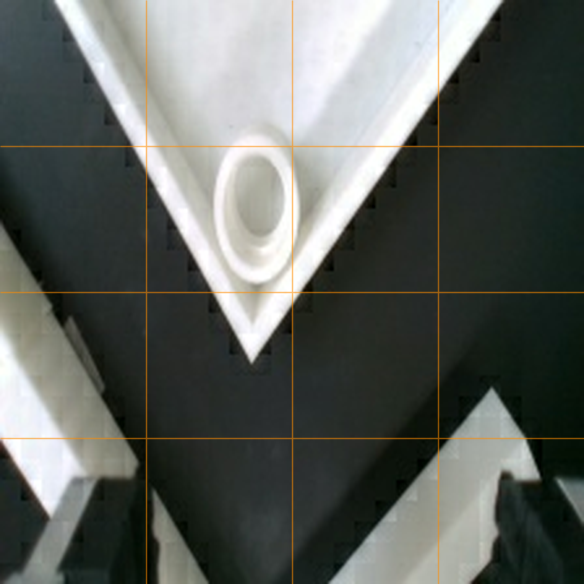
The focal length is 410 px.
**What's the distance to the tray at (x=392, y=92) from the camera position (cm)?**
18 cm

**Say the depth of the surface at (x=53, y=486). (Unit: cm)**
17 cm

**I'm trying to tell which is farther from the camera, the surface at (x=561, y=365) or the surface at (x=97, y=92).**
The surface at (x=561, y=365)

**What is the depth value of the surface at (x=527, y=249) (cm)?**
19 cm

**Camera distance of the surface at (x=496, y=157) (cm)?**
19 cm

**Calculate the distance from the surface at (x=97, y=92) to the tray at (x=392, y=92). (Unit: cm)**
13 cm

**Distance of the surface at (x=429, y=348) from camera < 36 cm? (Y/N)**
Y

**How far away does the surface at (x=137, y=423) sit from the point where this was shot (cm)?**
20 cm

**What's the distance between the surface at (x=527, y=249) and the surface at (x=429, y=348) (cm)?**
5 cm

